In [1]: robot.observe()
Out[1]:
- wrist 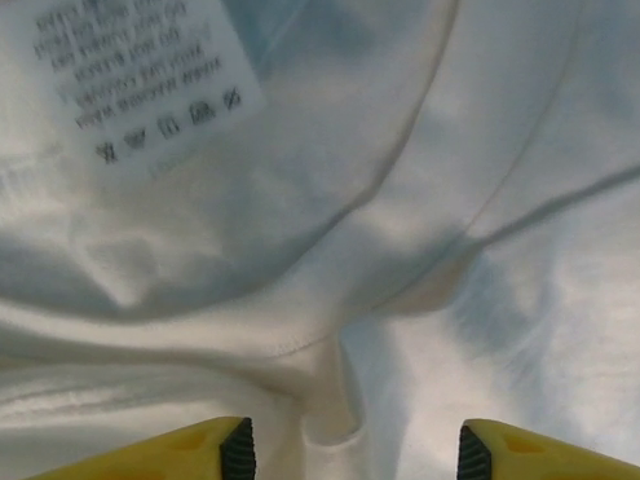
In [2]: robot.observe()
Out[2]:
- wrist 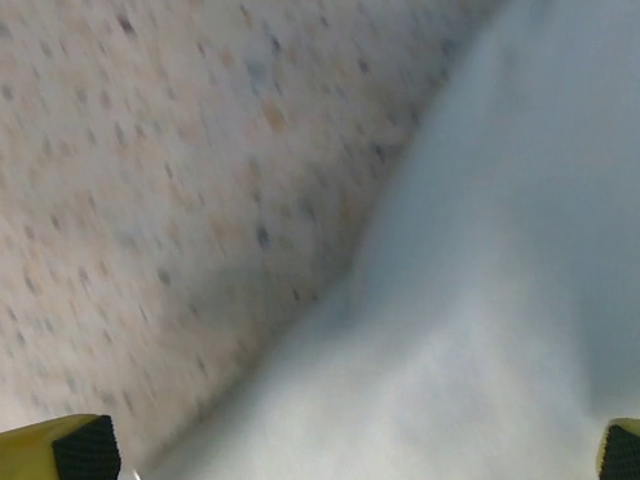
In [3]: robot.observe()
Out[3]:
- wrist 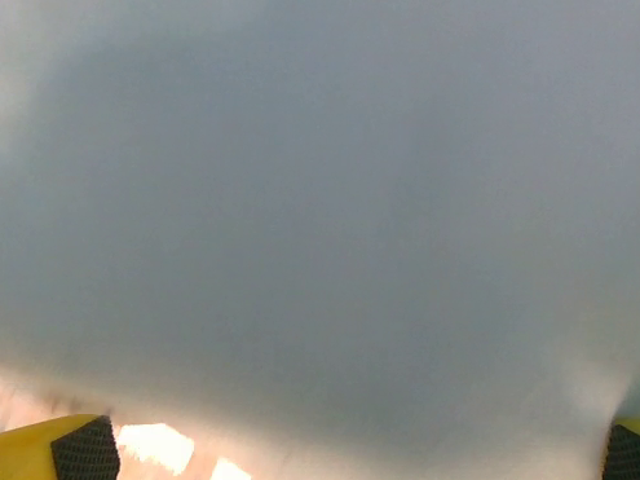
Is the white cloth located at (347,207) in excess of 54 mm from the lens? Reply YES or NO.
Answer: YES
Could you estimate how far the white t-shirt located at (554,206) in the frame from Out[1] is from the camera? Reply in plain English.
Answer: It's about 109 mm away.
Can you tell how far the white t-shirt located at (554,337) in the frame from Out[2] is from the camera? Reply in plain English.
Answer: Estimated at 118 mm.
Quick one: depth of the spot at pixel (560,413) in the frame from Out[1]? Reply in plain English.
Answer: Looks like 146 mm.
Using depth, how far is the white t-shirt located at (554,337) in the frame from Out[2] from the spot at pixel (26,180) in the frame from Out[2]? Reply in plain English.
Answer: Close to 134 mm.
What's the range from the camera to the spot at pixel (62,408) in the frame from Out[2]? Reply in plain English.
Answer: It's about 130 mm away.
